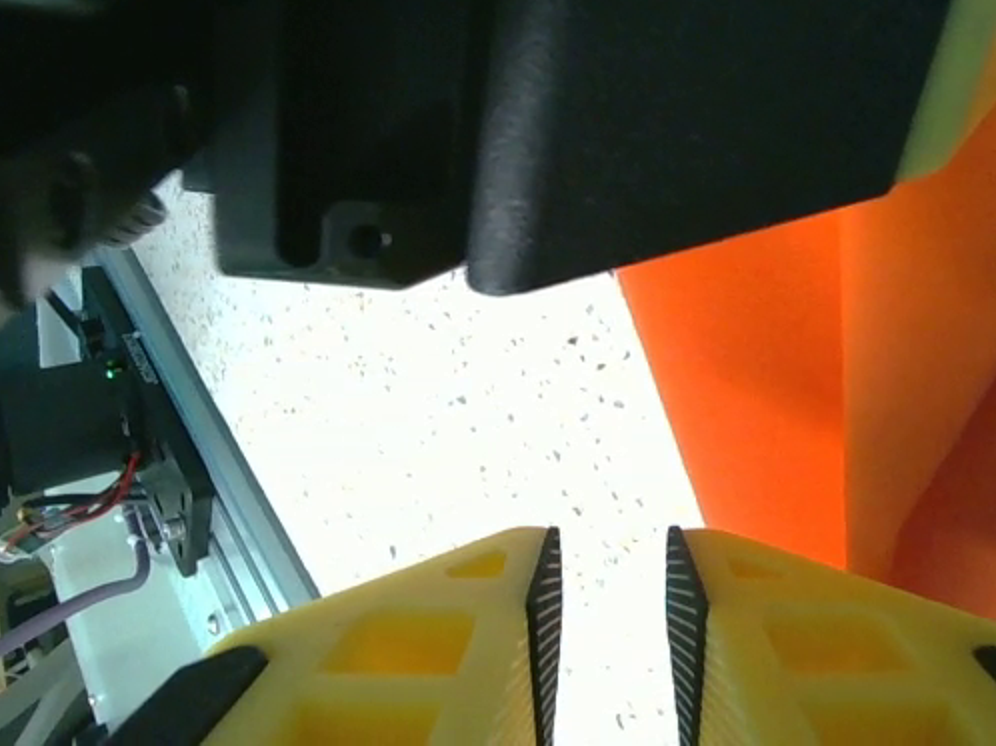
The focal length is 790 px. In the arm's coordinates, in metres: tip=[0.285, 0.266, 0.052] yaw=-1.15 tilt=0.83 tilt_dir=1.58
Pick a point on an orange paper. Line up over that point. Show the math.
Orange paper: pixel (825, 387)
Spot straight below the gripper: (819, 456)
Gap right in the picture ~ 0.001 m
Gap up in the picture ~ 0.012 m
Picture right, in the arm's axes = (cos(yaw), sin(yaw)) = (cos(-1.15), sin(-1.15)) = (0.408, -0.913)
Picture up, in the arm's axes = (-sin(yaw), cos(yaw)) = (0.913, 0.408)
Move = gap right * picture right + gap up * picture up = 0.001 * (0.408, -0.913) + 0.012 * (0.913, 0.408) = (0.011, 0.004) m
Target = tip + move = (0.285, 0.266) + (0.011, 0.004) = (0.296, 0.270) m
Length of the move = sqrt(0.011**2 + 0.004**2) = 0.012 m
Lined up before moving (within 0.02 m)? 0.012 < 0.02, so yes
